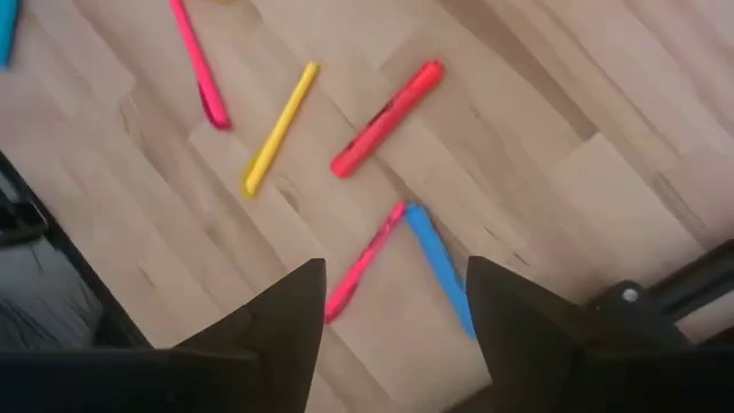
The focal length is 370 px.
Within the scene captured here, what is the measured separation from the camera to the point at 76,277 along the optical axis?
16.83 inches

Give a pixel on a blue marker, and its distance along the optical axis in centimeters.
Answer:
[442, 267], 30.4 centimeters

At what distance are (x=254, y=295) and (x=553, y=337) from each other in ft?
1.124

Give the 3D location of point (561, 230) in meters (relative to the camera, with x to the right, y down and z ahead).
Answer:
(0.156, 0.016, 0.291)

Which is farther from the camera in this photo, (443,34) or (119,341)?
(119,341)

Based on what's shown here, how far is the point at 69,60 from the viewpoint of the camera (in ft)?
1.267

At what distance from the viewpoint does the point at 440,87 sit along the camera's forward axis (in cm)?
29.9

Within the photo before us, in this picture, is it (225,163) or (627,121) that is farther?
(225,163)

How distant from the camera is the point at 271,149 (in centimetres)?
33.5

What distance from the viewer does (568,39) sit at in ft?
0.894

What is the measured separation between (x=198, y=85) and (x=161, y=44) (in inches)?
2.37

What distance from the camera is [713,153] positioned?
0.260 m

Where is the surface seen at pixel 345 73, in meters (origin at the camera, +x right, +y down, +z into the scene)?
(-0.015, -0.115, 0.316)

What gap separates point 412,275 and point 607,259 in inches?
6.05

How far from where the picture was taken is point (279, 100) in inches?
13.16

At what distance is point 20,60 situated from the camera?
40.3 centimetres

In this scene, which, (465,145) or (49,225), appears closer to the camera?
(465,145)

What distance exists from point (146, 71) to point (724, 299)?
20.56 inches
